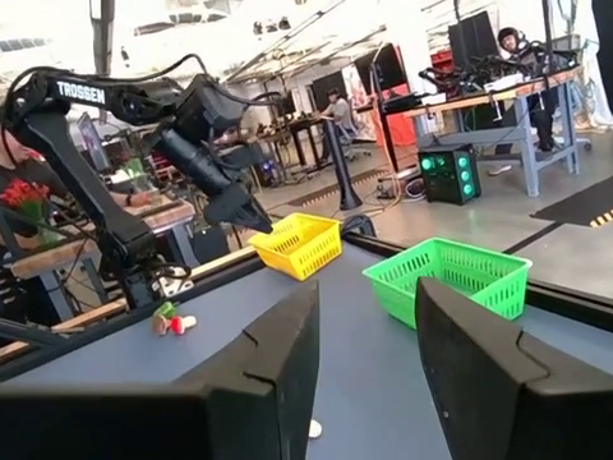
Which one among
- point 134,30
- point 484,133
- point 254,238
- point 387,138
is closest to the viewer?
point 254,238

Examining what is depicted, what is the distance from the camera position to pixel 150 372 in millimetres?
532

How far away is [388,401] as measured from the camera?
0.355 m

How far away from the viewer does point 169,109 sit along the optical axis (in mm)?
549

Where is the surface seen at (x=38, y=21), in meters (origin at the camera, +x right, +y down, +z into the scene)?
(-2.441, -1.909, 3.877)

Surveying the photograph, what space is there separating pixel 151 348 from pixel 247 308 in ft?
0.469

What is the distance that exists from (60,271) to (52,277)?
0.154 ft

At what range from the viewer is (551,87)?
2711 mm

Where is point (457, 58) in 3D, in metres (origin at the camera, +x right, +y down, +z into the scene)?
(1.210, -1.372, 3.254)

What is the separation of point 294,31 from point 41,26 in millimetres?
2511

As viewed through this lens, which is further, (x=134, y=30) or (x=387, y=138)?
(x=134, y=30)

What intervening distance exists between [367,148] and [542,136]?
231.1cm

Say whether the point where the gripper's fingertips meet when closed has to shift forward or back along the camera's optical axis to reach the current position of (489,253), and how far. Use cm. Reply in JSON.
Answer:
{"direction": "forward", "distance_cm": 32.5}

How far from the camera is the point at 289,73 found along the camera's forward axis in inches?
194.17

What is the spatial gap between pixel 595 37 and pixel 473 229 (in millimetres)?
2367

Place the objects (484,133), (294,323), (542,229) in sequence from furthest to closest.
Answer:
(484,133) → (542,229) → (294,323)

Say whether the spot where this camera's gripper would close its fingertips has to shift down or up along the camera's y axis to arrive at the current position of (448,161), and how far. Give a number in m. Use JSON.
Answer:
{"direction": "up", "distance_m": 0.566}

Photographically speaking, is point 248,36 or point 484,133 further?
point 248,36

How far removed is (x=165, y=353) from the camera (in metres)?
0.570

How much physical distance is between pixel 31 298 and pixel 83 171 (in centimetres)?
157.1

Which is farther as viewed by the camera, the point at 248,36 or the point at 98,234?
the point at 248,36

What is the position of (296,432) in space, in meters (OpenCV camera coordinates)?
(-0.002, 0.036, 0.074)

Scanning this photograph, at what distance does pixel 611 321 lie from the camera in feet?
1.141

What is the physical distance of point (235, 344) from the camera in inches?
2.83

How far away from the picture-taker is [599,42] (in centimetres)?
381.6

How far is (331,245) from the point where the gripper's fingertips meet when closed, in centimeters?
57.8

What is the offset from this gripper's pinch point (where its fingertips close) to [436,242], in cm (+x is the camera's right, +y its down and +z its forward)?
(14.6, -0.3, 40.3)
